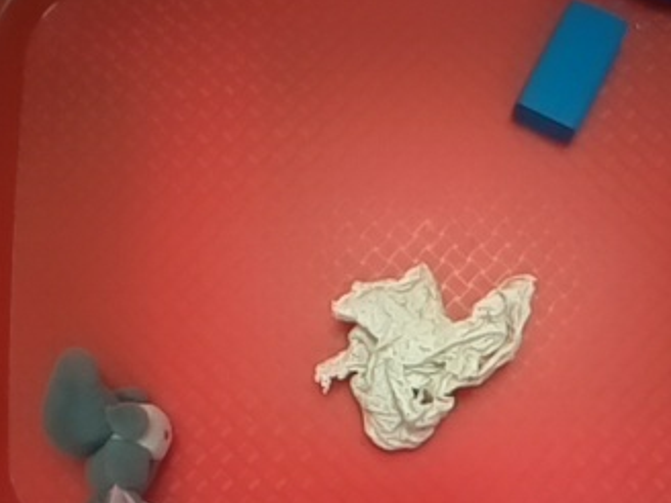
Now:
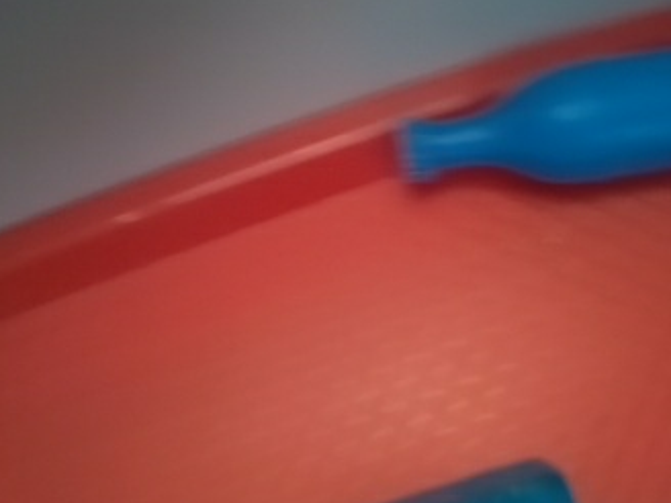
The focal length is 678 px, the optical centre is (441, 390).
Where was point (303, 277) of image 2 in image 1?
[485, 1]
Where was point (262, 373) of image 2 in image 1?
[444, 46]
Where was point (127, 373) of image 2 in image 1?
[365, 22]
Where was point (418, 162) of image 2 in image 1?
out of view
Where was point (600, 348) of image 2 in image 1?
[649, 97]
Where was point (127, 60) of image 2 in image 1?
out of view
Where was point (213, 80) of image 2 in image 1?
out of view
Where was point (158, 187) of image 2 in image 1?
out of view
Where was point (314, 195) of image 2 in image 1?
out of view
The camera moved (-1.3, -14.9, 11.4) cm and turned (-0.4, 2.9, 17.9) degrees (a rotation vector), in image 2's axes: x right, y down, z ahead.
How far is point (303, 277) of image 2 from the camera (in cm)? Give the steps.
Same point in image 1: (485, 1)
Lens distortion: too large to triangulate
Depth ≈ 19.9 cm
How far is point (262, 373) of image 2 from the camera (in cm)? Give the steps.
Same point in image 1: (444, 46)
Lens distortion: small
With the camera's turn undone = (444, 46) rotated by (0.4, -2.9, -17.9) degrees = (303, 60)
Parallax in y = 60 − 373 = -313 px
Pixels from centre = 60 − 390 = -330 px
Depth = (focal length × move down − pixels from centre × move ahead) ÷ parallax = (678 × (-14.9) − (-330) × 11.4) ÷ (-313) = (-10102.2 − (-3762)) ÷ (-313) = -6340.2 ÷ (-313) = 20.3 cm
